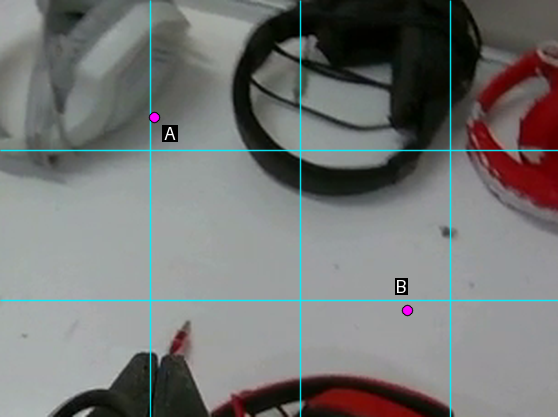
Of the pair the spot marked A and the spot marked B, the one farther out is the spot marked A.
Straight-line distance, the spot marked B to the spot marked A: 10.1 inches.
